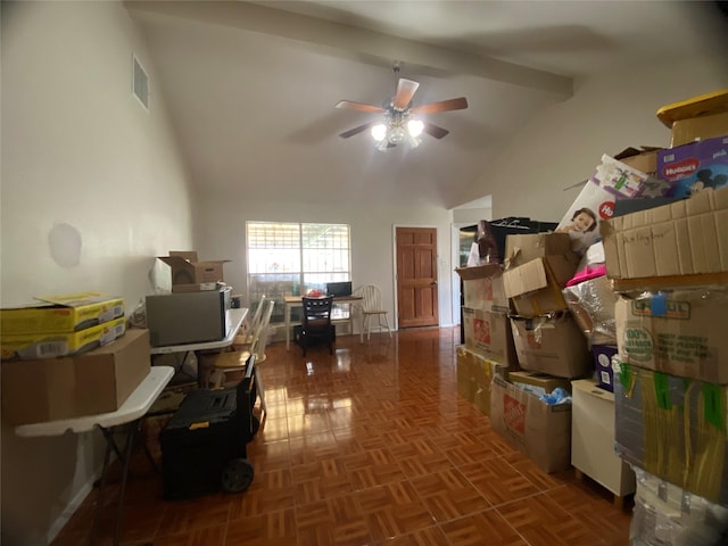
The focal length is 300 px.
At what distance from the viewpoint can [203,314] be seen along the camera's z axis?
1.92 meters

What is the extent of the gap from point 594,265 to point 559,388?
791 mm

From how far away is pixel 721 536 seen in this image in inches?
37.3

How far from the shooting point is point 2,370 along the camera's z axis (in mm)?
1016

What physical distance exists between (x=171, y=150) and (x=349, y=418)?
327 cm

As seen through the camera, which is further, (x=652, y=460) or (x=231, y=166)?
(x=231, y=166)

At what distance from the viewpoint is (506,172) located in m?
4.16

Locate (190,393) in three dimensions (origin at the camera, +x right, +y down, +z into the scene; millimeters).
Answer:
(-1166, 806, 2000)

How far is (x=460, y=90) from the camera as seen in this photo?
3236 millimetres

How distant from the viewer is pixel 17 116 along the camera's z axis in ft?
3.91

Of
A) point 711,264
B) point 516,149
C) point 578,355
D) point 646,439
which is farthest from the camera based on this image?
point 516,149

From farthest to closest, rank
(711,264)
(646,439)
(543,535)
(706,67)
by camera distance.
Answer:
(706,67), (543,535), (646,439), (711,264)

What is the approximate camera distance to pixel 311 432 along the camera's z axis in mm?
2193

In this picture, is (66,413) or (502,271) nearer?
(66,413)

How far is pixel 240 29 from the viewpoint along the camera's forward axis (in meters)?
2.14

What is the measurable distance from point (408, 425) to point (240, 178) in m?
3.94

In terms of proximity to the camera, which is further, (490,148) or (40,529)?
(490,148)

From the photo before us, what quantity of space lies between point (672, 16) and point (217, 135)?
13.7ft

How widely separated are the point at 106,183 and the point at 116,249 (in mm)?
424

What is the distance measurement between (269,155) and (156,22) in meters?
1.77

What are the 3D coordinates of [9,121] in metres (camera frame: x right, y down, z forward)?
(-1.38, -0.59, 1.16)

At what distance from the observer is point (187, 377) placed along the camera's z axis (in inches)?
99.2

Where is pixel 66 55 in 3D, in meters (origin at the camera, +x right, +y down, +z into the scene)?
(-1.50, -1.10, 1.50)
